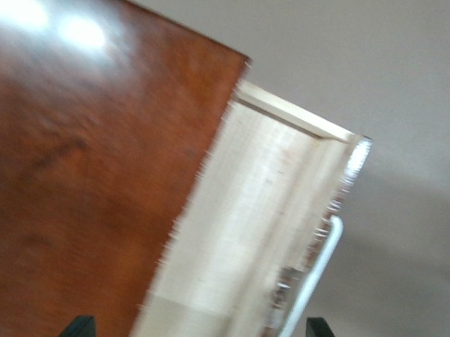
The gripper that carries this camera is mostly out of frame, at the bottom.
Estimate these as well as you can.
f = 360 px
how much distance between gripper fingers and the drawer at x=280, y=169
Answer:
It's 26.0 cm.
